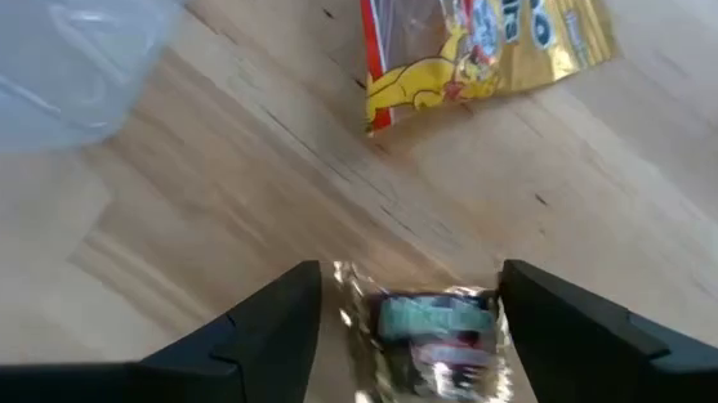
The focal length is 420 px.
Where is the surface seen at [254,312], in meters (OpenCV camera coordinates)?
(-0.019, 0.020, 0.075)

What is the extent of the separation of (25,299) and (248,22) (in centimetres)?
9.4

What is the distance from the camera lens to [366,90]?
10.8cm

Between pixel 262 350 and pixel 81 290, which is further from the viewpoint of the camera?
pixel 81 290

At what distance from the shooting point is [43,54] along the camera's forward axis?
107 mm

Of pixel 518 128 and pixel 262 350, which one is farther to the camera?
pixel 518 128

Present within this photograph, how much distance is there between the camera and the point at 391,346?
0.108 m

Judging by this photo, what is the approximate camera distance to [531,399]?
11.8 cm

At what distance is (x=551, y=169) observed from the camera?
0.110 meters

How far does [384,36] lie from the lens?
0.323 ft

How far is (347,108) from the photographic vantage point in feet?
0.356

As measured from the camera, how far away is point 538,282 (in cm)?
8.6

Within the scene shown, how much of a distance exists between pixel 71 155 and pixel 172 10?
0.148ft

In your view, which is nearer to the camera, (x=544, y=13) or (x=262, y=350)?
(x=262, y=350)

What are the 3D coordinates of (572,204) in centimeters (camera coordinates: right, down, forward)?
(5.9, 0.1, 11.1)

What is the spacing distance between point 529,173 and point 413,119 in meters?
0.035

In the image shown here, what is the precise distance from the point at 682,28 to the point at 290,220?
0.380 feet
